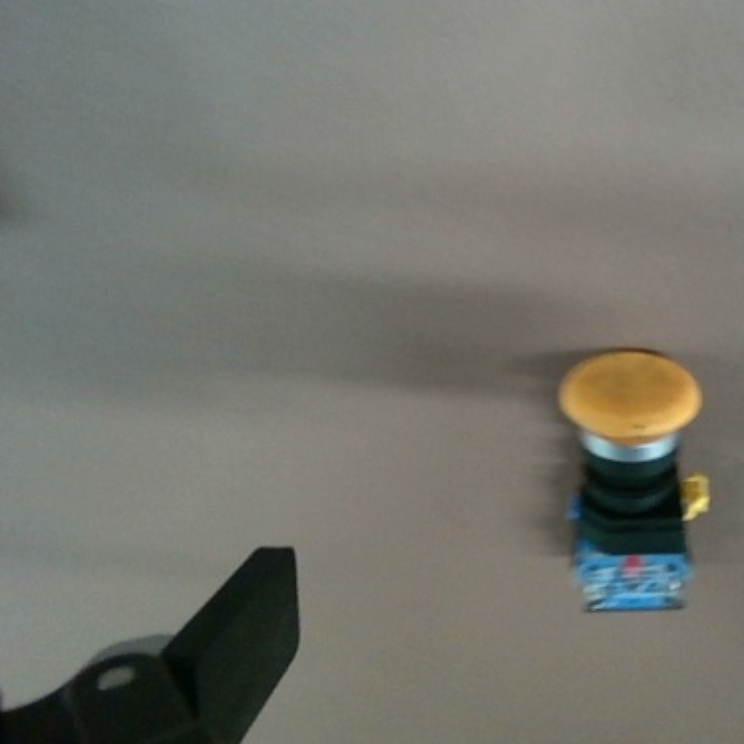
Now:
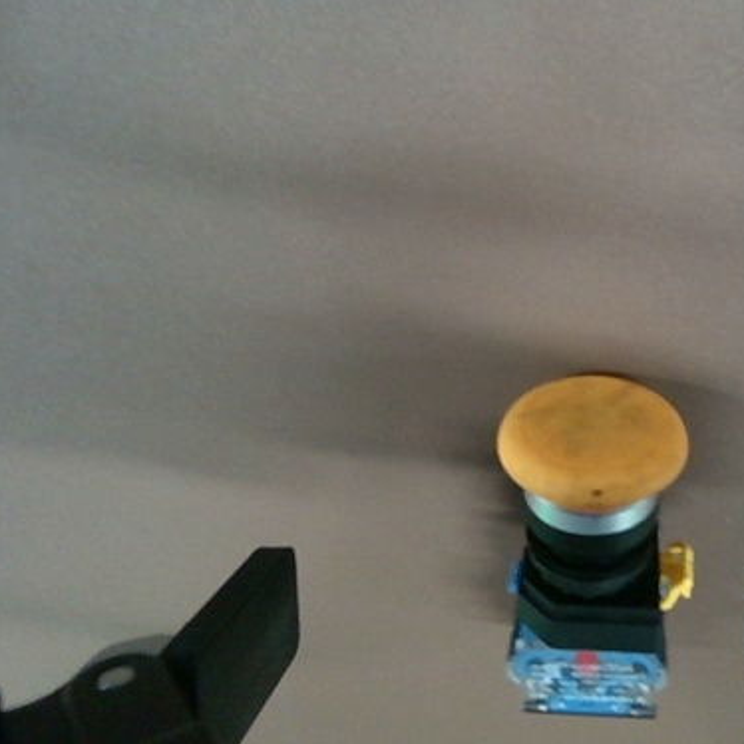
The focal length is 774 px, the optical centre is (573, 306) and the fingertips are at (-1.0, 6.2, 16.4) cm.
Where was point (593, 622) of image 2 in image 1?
[636, 531]
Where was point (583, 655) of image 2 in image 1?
[630, 559]
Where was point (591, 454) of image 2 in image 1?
[630, 402]
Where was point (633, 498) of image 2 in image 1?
[664, 431]
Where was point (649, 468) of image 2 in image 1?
[674, 409]
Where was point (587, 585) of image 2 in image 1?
[631, 503]
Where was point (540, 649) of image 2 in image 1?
[596, 557]
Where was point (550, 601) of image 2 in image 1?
[603, 518]
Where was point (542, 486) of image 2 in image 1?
[594, 425]
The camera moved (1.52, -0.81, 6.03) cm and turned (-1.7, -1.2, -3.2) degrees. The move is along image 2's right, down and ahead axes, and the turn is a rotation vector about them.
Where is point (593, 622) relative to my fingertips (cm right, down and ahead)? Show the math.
Match in image 1: (636, 531)
Lens distortion: small
Corrected for the turn = (636, 531) rotated by (1.7, 1.2, 3.2) degrees = (640, 510)
Shift in y = 510 - 622 = -112 px
Pixels from centre = 510 - 306 = 204 px
Depth = (focal length · move down - pixels from centre · move ahead) / shift = (774 · (-0.81) - 204 · 6.03) / (-112) = (-626.94 - 1230.12) / (-112) = -1857.06 / (-112) = 16.6 cm
Right of the camera = (x - centre x) · depth / focal length = (593 - 573) · 16.6 / 774 = 0.4 cm
Down from the camera = (y - centre y) · depth / focal length = (622 - 306) · 16.6 / 774 = 6.8 cm
From the fingertips = (right, down, depth) - fingertips = (0.4, 6.8, 16.6) - (-1.0, 6.2, 16.4) = (1.4, 0.6, 0.2) cm
Would the fingertips close on that exact spot? yes
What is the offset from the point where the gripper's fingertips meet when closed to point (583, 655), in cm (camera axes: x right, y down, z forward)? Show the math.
Match in image 1: (630, 559)
Lens distortion: small
Corrected for the turn = (630, 559) rotated by (1.7, 1.2, 3.2) degrees = (632, 537)
Shift in y = 537 - 655 = -118 px
Pixels from centre = 537 - 306 = 231 px
Depth = (focal length · move down - pixels from centre · move ahead) / shift = (774 · (-0.81) - 231 · 6.03) / (-118) = (-626.94 - 1392.93) / (-118) = -2019.87 / (-118) = 17.1 cm
Right of the camera = (x - centre x) · depth / focal length = (583 - 573) · 17.1 / 774 = 0.2 cm
Down from the camera = (y - centre y) · depth / focal length = (655 - 306) · 17.1 / 774 = 7.7 cm
From the fingertips = (right, down, depth) - fingertips = (0.2, 7.7, 17.1) - (-1.0, 6.2, 16.4) = (1.2, 1.5, 0.7) cm
Would the fingertips close on that exact spot? maybe
